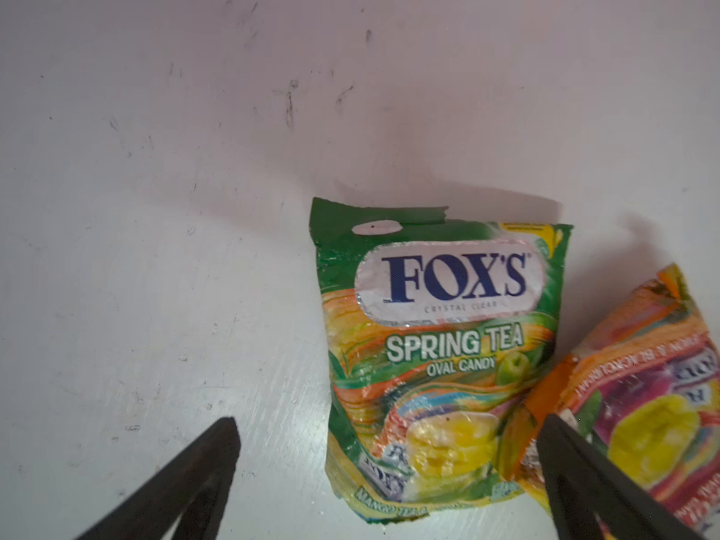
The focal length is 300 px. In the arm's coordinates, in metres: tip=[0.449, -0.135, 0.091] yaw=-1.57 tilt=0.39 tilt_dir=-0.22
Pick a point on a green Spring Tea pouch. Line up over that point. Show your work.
Green Spring Tea pouch: pixel (438, 355)
Where the gripper would land: (371, 376)
Offset right in the image ≈ 0.030 m
Offset up in the image ≈ 0.009 m
Image right, in the arm's axes = (cos(yaw), sin(yaw)) = (cos(-1.57), sin(-1.57)) = (0.001, -1.000)
Image up, in the arm's axes = (-sin(yaw), cos(yaw)) = (1.000, 0.001)
Move = offset right × image right + offset up × image up = 0.030 × (0.001, -1.000) + 0.009 × (1.000, 0.001) = (0.009, -0.030) m
New position = tip + move = (0.449, -0.135) + (0.009, -0.030) = (0.458, -0.165) m
Distance to move = √(0.009² + (-0.030)²) = 0.031 m
Lined up before moving (within 0.02 m)? 0.031 ≥ 0.02, so no
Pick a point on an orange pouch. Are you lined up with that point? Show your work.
Orange pouch: pixel (648, 420)
Where the gripper would land: (371, 376)
Offset right in the image ≈ 0.137 m
Offset up in the image ≈ -0.025 m
Image right, in the arm's axes = (cos(yaw), sin(yaw)) = (cos(-1.57), sin(-1.57)) = (0.001, -1.000)
Image up, in the arm's axes = (-sin(yaw), cos(yaw)) = (1.000, 0.001)
Move = offset right × image right + offset up × image up = 0.137 × (0.001, -1.000) + (-0.025) × (1.000, 0.001) = (-0.025, -0.137) m
New position = tip + move = (0.449, -0.135) + (-0.025, -0.137) = (0.424, -0.272) m
Distance to move = √((-0.025)² + (-0.137)²) = 0.139 m
Lined up (within 0.02 m)? 0.139 ≥ 0.02, so no
